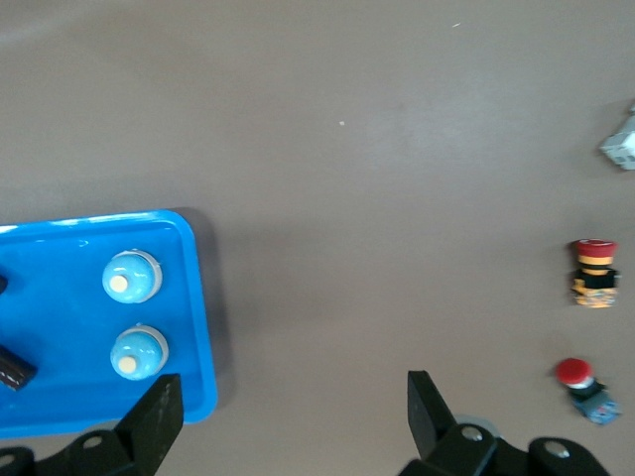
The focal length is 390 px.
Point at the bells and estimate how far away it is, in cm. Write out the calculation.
Pixel: (131, 279)
Edges: (132, 250), (132, 302)
Apparent span = 302 − 250 = 52 px
True span ≈ 6.2 cm
Distance from the camera = focal length × true span / apparent span = 390 × 6.2 / 52 = 46.5 cm
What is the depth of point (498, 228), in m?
0.459
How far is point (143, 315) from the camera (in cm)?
48.0
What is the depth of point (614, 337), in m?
0.476
